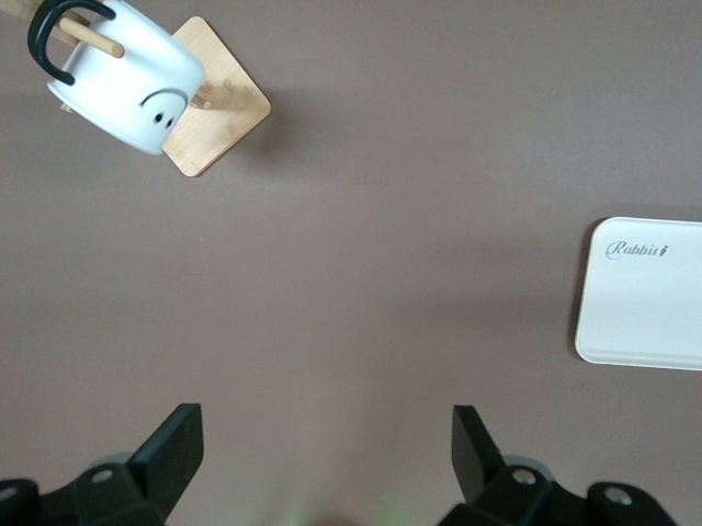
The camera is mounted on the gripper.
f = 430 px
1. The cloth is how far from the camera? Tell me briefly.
I don't see the cloth anywhere in the frame.
2. Give a pixel on the tray, and its distance along the optical axis in centimetres.
(647, 296), 62.2 cm
